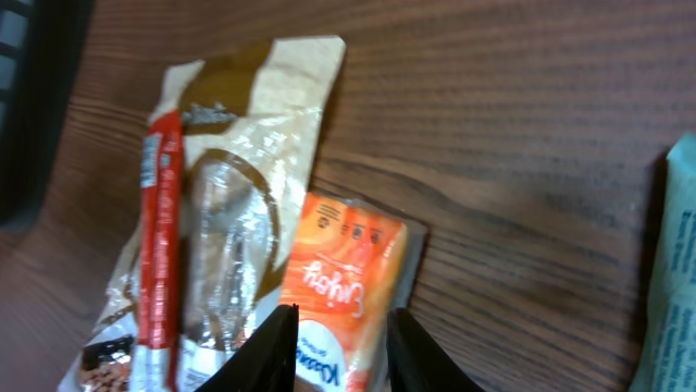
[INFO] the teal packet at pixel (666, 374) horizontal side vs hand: right
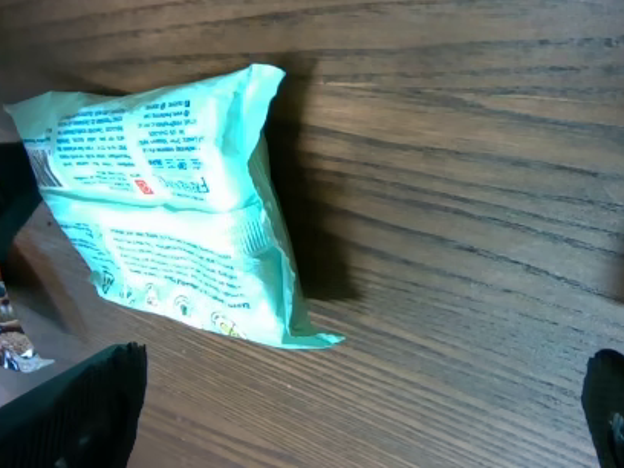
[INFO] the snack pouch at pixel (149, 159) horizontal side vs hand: left
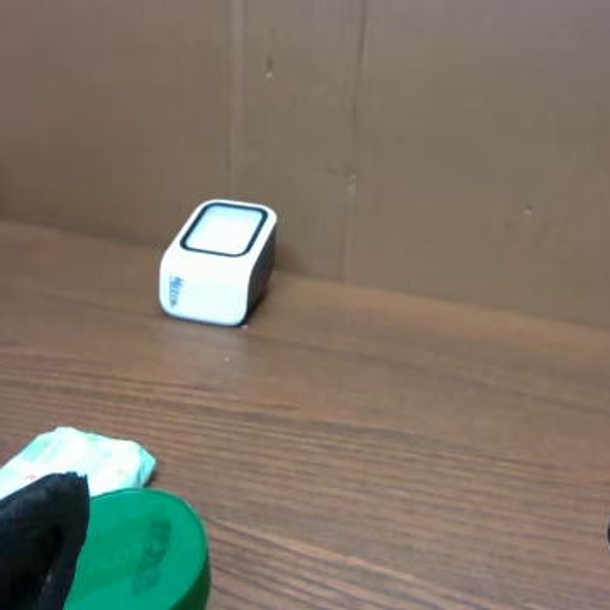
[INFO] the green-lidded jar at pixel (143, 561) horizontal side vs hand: left
